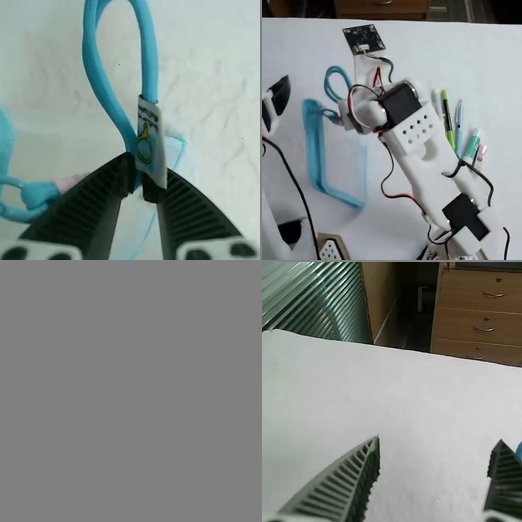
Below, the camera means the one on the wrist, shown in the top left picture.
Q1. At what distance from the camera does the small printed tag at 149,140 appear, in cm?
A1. The small printed tag at 149,140 sits about 11.1 centimeters away.

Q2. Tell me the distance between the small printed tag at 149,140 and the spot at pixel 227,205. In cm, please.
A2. That's roughly 19.0 centimeters.

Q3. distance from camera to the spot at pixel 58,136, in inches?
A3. Approximately 12.2 inches.

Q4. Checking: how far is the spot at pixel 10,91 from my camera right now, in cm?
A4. Maybe 32.5 centimeters.

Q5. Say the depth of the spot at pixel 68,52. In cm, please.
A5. That's 30.8 centimeters.

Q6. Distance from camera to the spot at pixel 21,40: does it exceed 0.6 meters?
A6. No.

